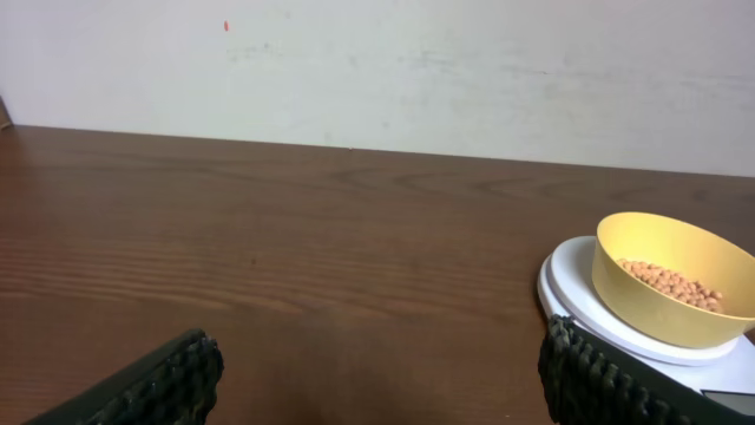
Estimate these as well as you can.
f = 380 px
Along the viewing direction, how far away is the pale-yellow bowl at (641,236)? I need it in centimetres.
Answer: 33.1 centimetres
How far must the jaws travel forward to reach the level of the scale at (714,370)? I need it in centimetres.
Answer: 12.2 centimetres
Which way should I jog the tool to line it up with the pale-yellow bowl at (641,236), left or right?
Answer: Right
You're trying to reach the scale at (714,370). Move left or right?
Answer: Right
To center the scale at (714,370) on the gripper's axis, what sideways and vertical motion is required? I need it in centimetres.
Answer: Right by 23.6 centimetres, down by 14.5 centimetres
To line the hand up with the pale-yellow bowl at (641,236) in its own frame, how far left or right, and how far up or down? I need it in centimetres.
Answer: Right by 22.7 centimetres, down by 9.2 centimetres
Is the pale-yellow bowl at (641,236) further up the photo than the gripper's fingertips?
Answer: Yes
